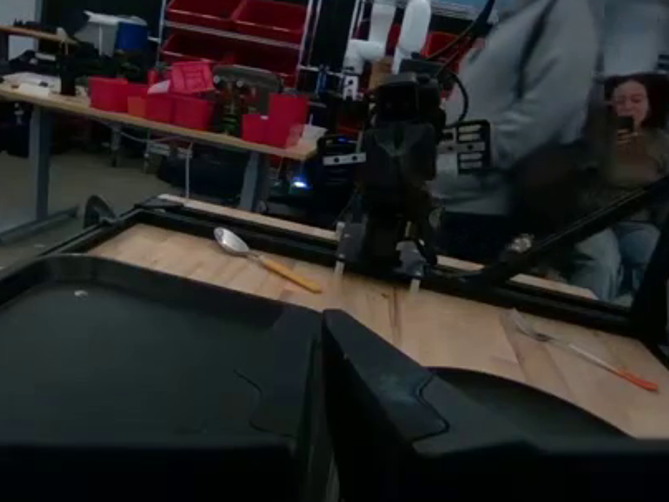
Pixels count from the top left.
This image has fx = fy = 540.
Query: how far ahead of the gripper tips is the tray at pixel x=86, y=342 along its axis
[A] 8 cm
[B] 16 cm
[C] 4 cm
[D] 32 cm
Result: [D] 32 cm
Query: the move, not forward, that aims the claw at the tray at pixel x=86, y=342?
[A] left by 18 cm and down by 19 cm
[B] right by 18 cm and up by 19 cm
[C] right by 18 cm and down by 19 cm
[D] left by 18 cm and up by 19 cm
Result: [A] left by 18 cm and down by 19 cm
